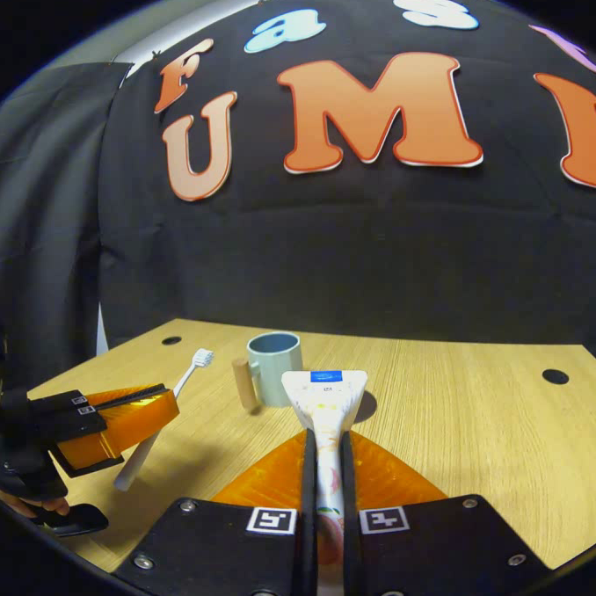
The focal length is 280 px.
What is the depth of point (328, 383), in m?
0.163
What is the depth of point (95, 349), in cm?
69.4
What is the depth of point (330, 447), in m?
0.114
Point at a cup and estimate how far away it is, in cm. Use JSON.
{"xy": [272, 359], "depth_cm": 34.7}
